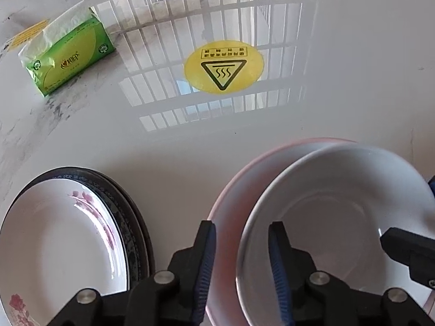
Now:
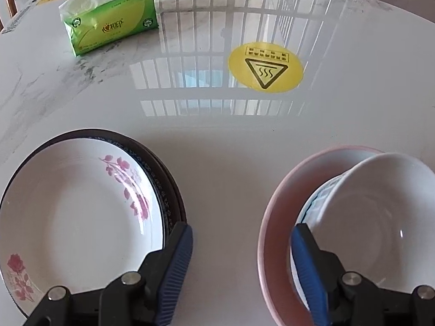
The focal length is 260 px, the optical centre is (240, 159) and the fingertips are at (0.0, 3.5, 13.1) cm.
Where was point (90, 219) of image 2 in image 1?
[72, 253]
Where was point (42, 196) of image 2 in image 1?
[29, 238]
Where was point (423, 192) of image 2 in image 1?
[392, 183]
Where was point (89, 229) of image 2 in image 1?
[72, 262]
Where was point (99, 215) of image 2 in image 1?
[78, 248]
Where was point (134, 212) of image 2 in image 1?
[103, 243]
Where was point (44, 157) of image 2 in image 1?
[24, 202]
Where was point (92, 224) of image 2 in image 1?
[74, 257]
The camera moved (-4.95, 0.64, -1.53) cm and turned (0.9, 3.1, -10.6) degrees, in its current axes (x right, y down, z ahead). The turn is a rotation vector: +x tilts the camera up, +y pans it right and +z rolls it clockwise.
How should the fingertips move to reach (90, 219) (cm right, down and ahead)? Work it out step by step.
In image 1: (72, 253)
Lens distortion: too large to triangulate
Depth by eye ≈ 20.6 cm
Right of the camera ≈ -13.9 cm
Down from the camera ≈ 5.6 cm
Offset = (right, down, depth) - fingertips = (-13.9, 5.6, 20.6) - (0.0, 3.5, 13.1) = (-13.9, 2.1, 7.5) cm
Is that point where the fingertips would close? no
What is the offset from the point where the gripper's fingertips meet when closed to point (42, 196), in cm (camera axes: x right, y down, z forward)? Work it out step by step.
In image 1: (29, 238)
Lens distortion: too large to triangulate
Depth by eye ≈ 19.4 cm
Right of the camera ≈ -19.0 cm
Down from the camera ≈ 3.5 cm
Offset = (right, down, depth) - fingertips = (-19.0, 3.5, 19.4) - (0.0, 3.5, 13.1) = (-19.0, 0.0, 6.3) cm
Is that point where the fingertips would close? no
